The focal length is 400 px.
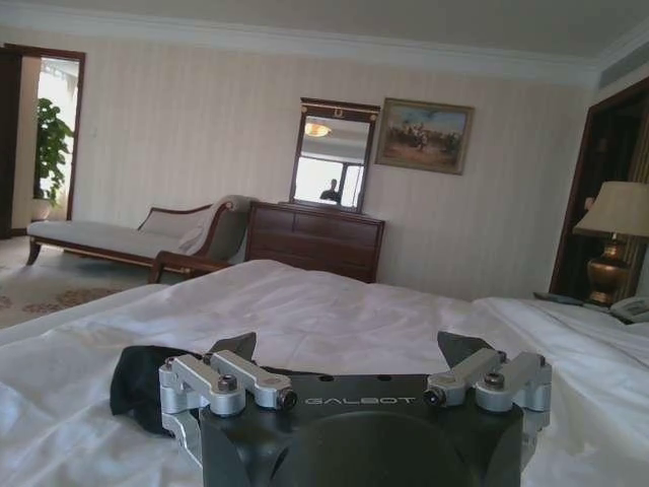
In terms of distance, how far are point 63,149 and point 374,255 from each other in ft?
11.904

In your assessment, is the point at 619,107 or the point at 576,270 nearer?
the point at 619,107

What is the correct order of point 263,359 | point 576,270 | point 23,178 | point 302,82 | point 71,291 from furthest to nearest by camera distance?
1. point 23,178
2. point 302,82
3. point 576,270
4. point 71,291
5. point 263,359

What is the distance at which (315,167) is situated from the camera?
3634mm

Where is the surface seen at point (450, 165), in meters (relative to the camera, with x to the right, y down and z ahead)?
(1.089, -0.720, 3.494)

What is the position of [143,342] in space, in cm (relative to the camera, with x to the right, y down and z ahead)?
(-37.9, 19.6, 82.9)

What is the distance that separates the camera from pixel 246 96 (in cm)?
369.0

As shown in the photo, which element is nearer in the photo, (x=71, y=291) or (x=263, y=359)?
(x=263, y=359)

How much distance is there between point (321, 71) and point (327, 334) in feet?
10.328

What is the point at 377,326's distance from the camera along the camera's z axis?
113.1cm

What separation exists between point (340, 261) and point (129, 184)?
2271 millimetres

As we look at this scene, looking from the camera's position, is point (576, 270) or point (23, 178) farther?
point (23, 178)

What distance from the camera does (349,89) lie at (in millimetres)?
3561

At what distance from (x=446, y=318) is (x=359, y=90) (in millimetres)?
2742

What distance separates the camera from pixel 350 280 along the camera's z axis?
173.6cm

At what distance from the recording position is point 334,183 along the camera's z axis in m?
3.630

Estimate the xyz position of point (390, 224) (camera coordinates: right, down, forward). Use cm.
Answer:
(58.5, -21.3, 361.6)

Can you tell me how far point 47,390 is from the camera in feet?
1.869

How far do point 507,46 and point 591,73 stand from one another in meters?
0.731

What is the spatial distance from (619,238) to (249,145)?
292.9 cm

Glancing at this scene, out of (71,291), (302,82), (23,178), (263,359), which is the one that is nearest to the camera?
(263,359)

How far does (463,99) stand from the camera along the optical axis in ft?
11.266

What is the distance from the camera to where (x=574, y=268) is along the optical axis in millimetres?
3232
